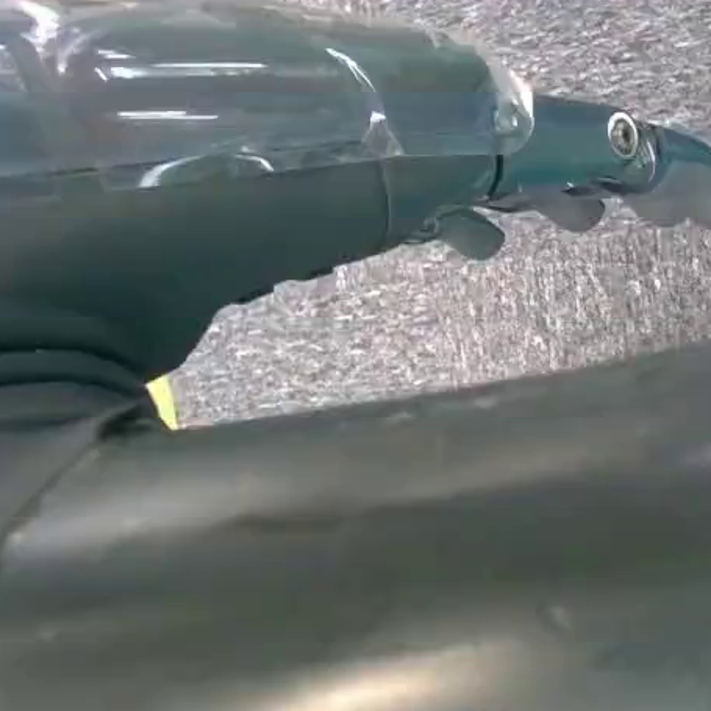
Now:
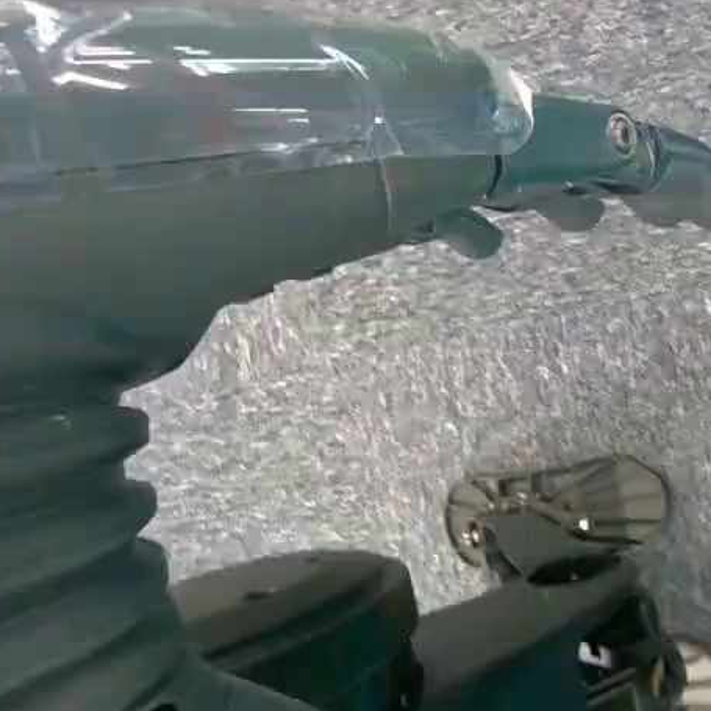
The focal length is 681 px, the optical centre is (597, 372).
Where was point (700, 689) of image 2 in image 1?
out of view
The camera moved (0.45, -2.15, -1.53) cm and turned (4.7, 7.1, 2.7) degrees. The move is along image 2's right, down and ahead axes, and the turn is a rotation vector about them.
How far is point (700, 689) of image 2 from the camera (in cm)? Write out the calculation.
Match in image 1: out of view, so can't triangulate
Estimated depth ≈ 47.2 cm
